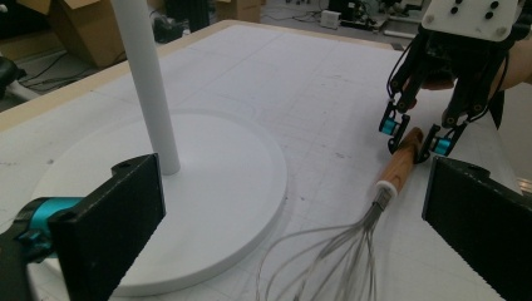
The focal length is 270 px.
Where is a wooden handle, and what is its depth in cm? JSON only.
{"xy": [395, 172], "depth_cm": 23.3}
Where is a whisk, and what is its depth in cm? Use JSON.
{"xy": [344, 258], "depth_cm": 19.1}
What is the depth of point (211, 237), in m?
0.188
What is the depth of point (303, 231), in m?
0.208
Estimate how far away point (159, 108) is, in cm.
19.8
